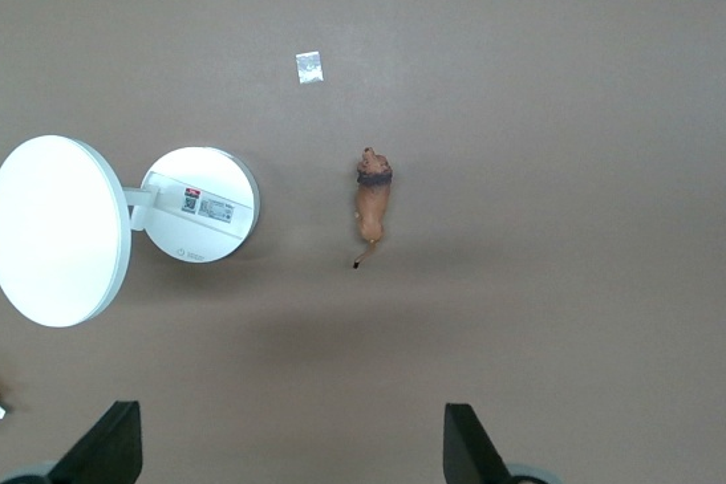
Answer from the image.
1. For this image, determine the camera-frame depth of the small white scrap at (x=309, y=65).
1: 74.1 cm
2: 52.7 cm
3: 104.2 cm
2
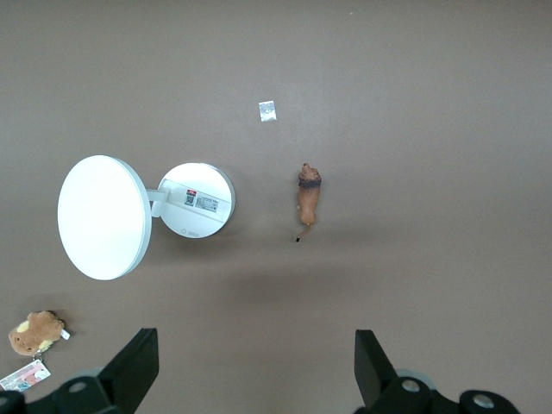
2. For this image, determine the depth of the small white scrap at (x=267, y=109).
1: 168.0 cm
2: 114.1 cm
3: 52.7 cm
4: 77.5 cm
3
